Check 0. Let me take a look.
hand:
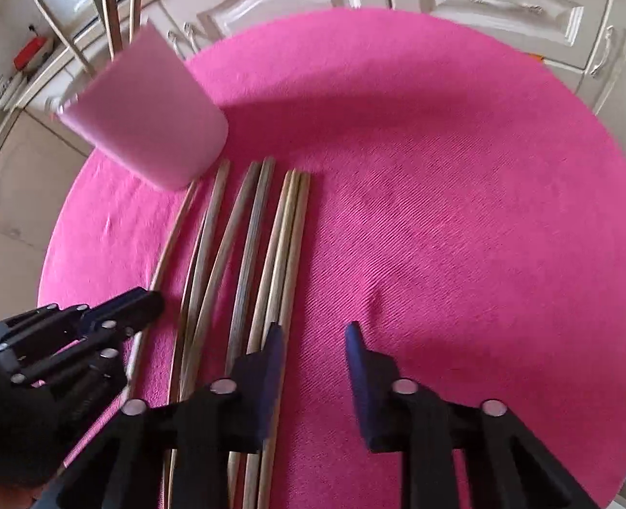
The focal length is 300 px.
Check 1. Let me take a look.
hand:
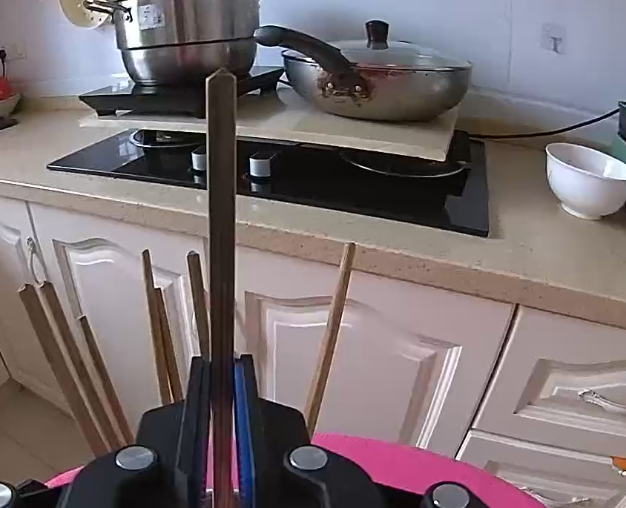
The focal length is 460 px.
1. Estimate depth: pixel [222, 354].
Looking through the camera, pixel [222, 354] is about 4.5 inches away.
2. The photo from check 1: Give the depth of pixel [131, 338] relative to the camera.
As far as I can tell, pixel [131, 338] is 31.1 inches from the camera.
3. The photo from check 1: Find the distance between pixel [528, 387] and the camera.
From where the picture was taken, pixel [528, 387] is about 20.8 inches away.
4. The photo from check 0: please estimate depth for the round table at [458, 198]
The distance from the camera to the round table at [458, 198] is 5.6 inches.
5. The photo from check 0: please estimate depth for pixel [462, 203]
Measured from the camera, pixel [462, 203] is 5.6 inches away.
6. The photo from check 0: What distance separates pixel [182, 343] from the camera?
The z-distance from the camera to pixel [182, 343] is 6.3 inches.
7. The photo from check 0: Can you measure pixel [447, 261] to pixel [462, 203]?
The actual distance between pixel [447, 261] and pixel [462, 203] is close to 1.3 inches.
